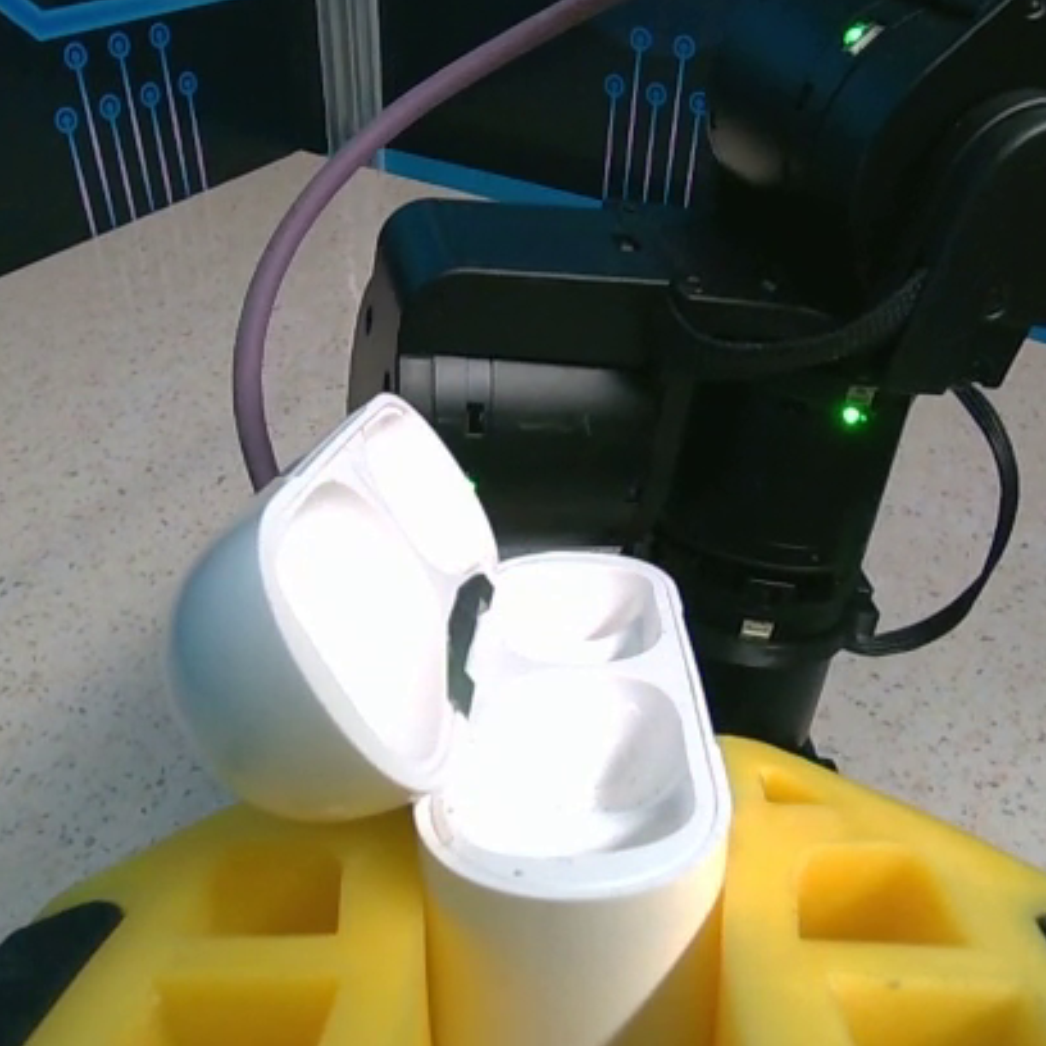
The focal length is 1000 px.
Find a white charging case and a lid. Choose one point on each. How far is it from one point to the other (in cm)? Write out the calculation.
White charging case: at (570, 801), depth ≈ 7.0 cm
Lid: at (308, 665), depth ≈ 5.5 cm
Gap across the image ≈ 1.9 cm
Depth gap = 7.0 - 5.5 = 1.5 cm
Straight-line distance = √(gap across the image² + depth gap²) = √(1.9² + 1.5²) = 2.4 cm
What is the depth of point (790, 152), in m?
0.19
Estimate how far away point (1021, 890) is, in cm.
6.3
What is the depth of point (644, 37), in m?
0.76
